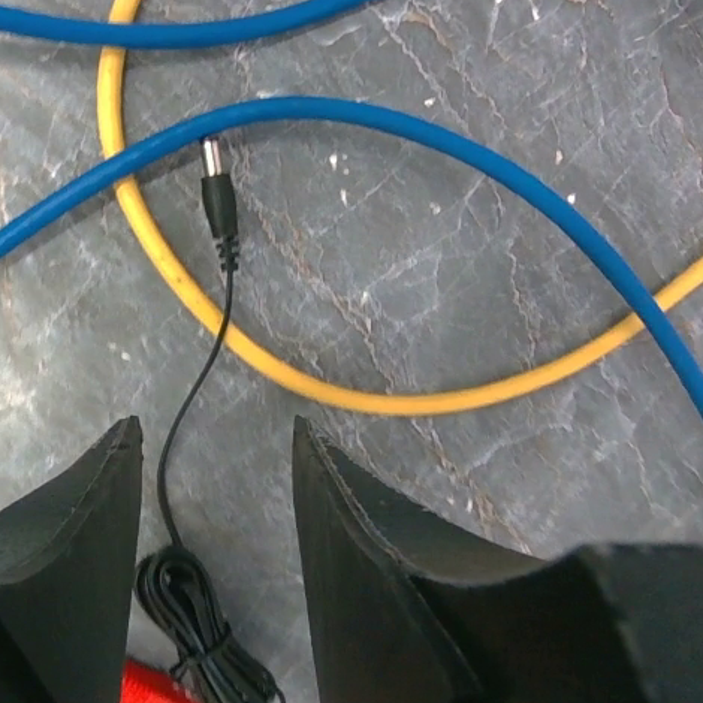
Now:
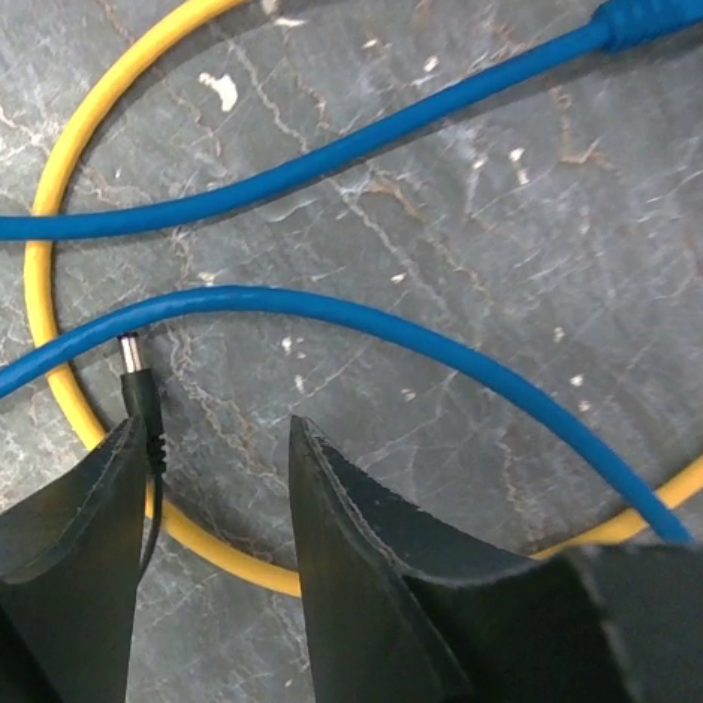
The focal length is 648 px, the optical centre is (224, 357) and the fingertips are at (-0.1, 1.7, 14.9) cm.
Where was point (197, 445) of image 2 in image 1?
[254, 253]
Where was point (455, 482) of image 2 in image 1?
[471, 287]
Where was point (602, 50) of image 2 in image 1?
out of view
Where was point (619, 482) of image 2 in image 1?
[619, 281]
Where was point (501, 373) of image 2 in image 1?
[523, 176]
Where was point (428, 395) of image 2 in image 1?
[452, 209]
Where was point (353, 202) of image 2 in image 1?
[393, 30]
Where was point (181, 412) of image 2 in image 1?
[243, 221]
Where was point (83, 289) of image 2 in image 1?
[151, 104]
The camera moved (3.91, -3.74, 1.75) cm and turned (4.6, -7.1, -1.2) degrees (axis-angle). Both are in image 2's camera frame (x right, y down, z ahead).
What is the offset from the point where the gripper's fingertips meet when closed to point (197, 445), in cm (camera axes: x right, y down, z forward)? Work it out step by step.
In image 1: (254, 253)
Lens distortion: small
With the camera's turn undone = (254, 253) rotated by (-4.6, 7.1, 1.2) degrees = (336, 306)
Shift in x = 336 − 197 = 139 px
Pixels from centre = 336 − 224 = 112 px
Depth = (focal length × move right − pixels from centre × move ahead) ÷ shift = (648 × 3.91 − 112 × 1.75) ÷ 139 = (2533.68 − 196) ÷ 139 = 2337.68 ÷ 139 = 16.8 cm
Right of the camera = (x − centre x) × depth ÷ focal length = (197 − 224) × 16.8 ÷ 648 = -0.7 cm
Down from the camera = (y − centre y) × depth ÷ focal length = (445 − 357) × 16.8 ÷ 648 = 2.3 cm
Offset = (right, down, depth) − fingertips = (-0.7, 2.3, 16.8) − (-0.1, 1.7, 14.9) = (-0.6, 0.6, 1.9) cm
If I closed now, would that point be between the fingertips? maybe
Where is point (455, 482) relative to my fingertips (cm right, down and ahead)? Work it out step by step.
In image 1: (471, 287)
Lens distortion: small
With the camera's turn undone = (471, 287) rotated by (-4.6, 7.1, 1.2) degrees = (567, 343)
Shift in y = 343 − 482 = -139 px
Pixels from centre = 343 − 357 = -14 px
Depth = (focal length × move down − pixels from centre × move ahead) ÷ shift = (648 × (-3.74) − (-14) × 1.75) ÷ (-139) = (-2423.52 − (-24.5)) ÷ (-139) = -2399.02 ÷ (-139) = 17.3 cm
Right of the camera = (x − centre x) × depth ÷ focal length = (455 − 224) × 17.3 ÷ 648 = 6.2 cm
Down from the camera = (y − centre y) × depth ÷ focal length = (482 − 357) × 17.3 ÷ 648 = 3.3 cm
Offset = (right, down, depth) − fingertips = (6.2, 3.3, 17.3) − (-0.1, 1.7, 14.9) = (6.3, 1.6, 2.4) cm
If I closed now, would that point be between the fingertips? no
